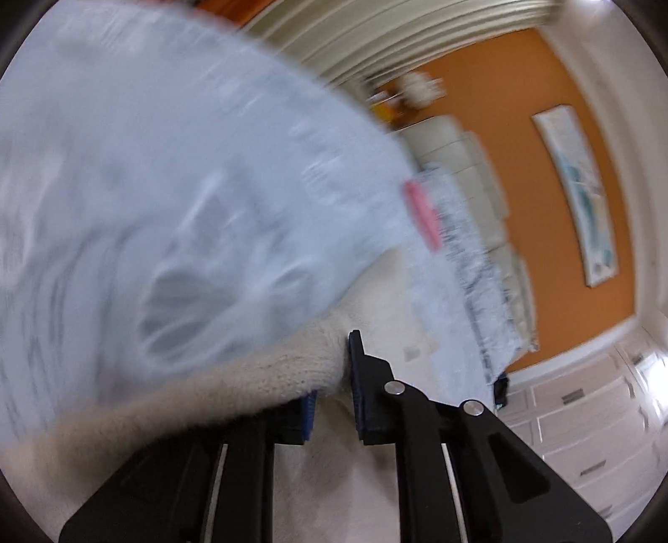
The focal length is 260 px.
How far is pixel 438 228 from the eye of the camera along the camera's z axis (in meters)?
0.783

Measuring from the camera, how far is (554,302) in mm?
1500

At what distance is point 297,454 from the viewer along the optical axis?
4.16 inches

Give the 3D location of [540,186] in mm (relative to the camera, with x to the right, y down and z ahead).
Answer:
(1498, -616, 1350)

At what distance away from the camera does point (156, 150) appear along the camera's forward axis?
10.2cm

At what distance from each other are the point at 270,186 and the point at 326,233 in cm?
6.7

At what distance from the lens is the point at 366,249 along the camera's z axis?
288 mm

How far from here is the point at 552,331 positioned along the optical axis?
1559 mm

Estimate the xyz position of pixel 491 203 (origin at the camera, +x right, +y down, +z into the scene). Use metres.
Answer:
(1.020, -0.436, 1.408)

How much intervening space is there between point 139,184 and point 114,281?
0.162ft

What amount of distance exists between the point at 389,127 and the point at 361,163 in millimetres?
1304

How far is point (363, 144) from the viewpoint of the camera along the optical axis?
1.645 ft

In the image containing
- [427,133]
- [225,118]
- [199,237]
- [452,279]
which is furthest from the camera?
[427,133]

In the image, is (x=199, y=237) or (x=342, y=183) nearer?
(x=199, y=237)

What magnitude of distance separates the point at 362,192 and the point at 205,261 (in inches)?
11.19

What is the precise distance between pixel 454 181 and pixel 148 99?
1.565 meters

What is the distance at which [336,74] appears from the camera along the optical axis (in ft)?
4.038

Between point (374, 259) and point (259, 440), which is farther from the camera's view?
point (374, 259)

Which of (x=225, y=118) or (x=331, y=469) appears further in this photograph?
(x=225, y=118)

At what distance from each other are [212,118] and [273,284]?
0.127 m

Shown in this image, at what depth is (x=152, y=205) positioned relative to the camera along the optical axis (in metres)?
0.095

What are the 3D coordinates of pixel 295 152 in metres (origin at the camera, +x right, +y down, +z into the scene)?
(-0.038, -0.116, 0.232)

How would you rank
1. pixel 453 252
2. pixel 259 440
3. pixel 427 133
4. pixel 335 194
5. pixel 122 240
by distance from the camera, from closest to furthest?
pixel 259 440
pixel 122 240
pixel 335 194
pixel 453 252
pixel 427 133
